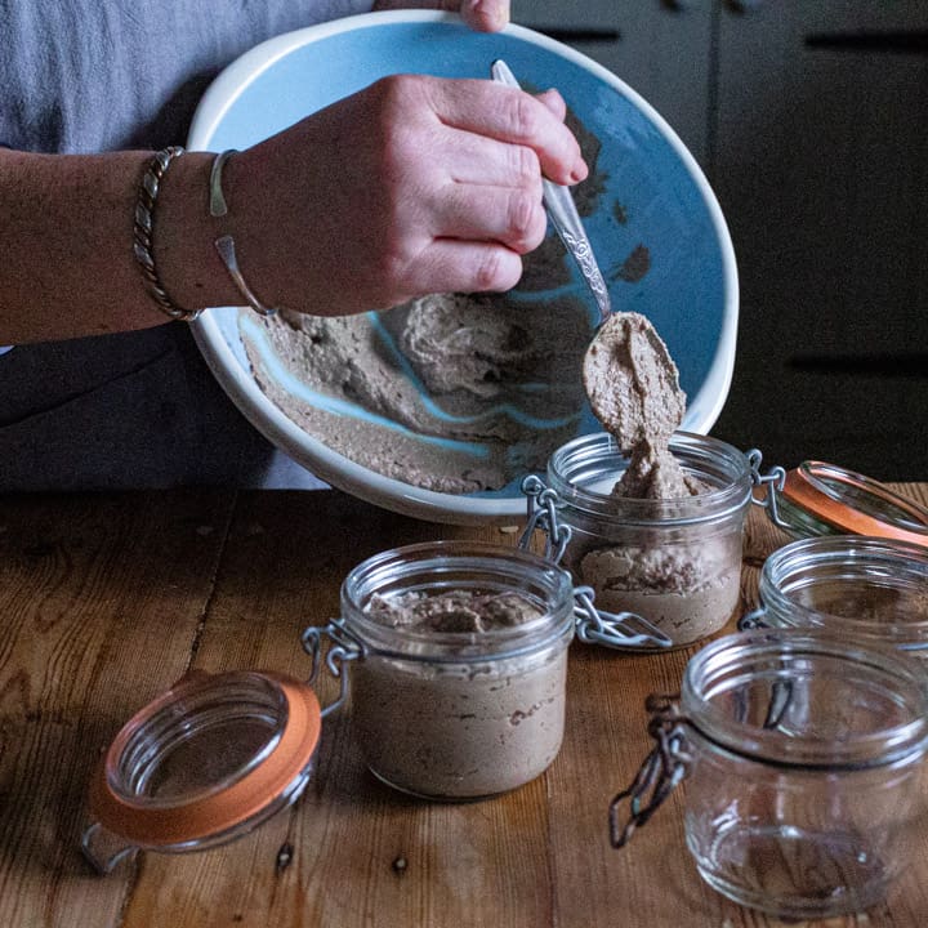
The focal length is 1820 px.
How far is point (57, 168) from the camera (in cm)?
71.6
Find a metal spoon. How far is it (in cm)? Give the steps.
Position in the image: (565, 218)
Edges: (498, 58), (606, 319)
Size in pixels = sqrt((606 - 498)**2 + (319 - 58)**2) = 282 px
Physical size ~ 12.9 cm
Depth = focal length * physical size / size in pixels = 1820 * 12.9 / 282 = 83.3 cm
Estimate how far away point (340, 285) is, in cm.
70.8
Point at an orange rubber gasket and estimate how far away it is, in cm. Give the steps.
Position in the image: (223, 801)
Edges: (107, 829), (321, 728)
Size in pixels = sqrt((321 - 107)**2 + (829 - 728)**2) = 237 px
Physical size ~ 7.8 cm
Depth = focal length * physical size / size in pixels = 1820 * 7.8 / 237 = 59.9 cm
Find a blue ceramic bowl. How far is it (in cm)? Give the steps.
Position in the image: (629, 182)
Edges: (204, 101), (734, 309)
Size in pixels = sqrt((734 - 204)**2 + (309 - 101)**2) = 569 px
Physical size ~ 27.7 cm
Depth = focal length * physical size / size in pixels = 1820 * 27.7 / 569 = 88.6 cm
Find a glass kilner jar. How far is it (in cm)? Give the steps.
Position in the image: (454, 665)
Edges: (441, 541), (469, 797)
Size in pixels = sqrt((469 - 441)**2 + (797 - 541)**2) = 258 px
Physical size ~ 9.1 cm
Depth = focal length * physical size / size in pixels = 1820 * 9.1 / 258 = 64.2 cm
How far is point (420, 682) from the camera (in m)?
0.635
